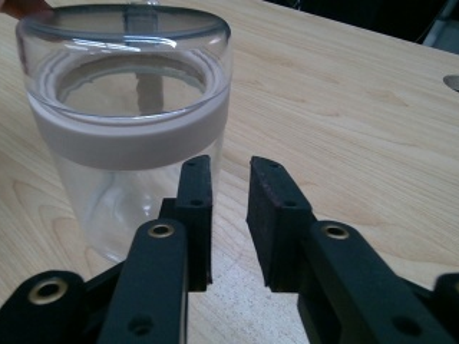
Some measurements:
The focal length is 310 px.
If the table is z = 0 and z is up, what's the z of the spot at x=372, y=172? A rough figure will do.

It's 0 cm up.

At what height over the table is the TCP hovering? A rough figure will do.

The tips are 7 cm up.

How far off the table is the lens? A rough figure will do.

It's 15 cm up.

